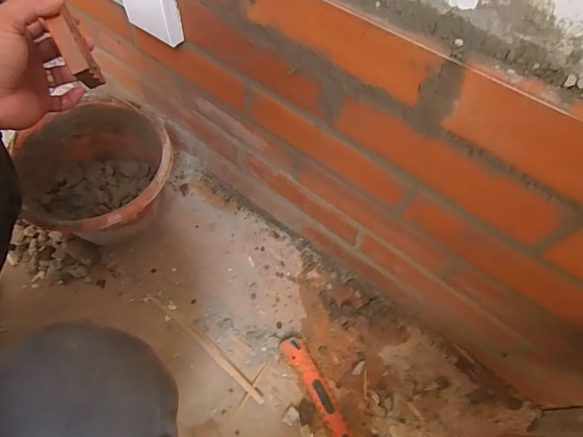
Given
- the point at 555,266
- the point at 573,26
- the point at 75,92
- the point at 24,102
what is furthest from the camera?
the point at 75,92

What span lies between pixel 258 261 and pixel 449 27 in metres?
0.440

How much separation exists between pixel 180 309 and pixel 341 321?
0.849ft

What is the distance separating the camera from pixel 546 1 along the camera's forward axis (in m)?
0.282

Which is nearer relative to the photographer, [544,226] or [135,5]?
[544,226]

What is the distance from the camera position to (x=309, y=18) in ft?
1.174

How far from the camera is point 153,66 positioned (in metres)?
0.616

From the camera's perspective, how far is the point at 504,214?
370 mm

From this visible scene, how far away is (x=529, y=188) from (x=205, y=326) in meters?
0.462

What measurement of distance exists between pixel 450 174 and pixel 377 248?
19.7 cm

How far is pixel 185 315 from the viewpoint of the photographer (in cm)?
59.2

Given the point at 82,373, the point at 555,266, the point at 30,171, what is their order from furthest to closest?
the point at 30,171
the point at 555,266
the point at 82,373

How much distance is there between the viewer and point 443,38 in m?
0.314

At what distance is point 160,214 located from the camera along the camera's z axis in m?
0.678

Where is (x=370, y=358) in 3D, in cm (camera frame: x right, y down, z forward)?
(11.8, 21.4, 57.9)

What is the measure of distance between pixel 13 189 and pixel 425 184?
441 millimetres

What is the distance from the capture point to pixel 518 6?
0.964 ft

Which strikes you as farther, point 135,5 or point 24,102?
point 135,5

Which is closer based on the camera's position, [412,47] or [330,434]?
[412,47]

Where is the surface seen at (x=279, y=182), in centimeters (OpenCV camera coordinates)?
(-2.1, -5.8, 61.0)

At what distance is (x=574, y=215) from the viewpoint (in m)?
0.328

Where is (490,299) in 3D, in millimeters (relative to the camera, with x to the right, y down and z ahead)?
(234, 97, 466)

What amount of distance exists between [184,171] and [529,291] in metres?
0.588
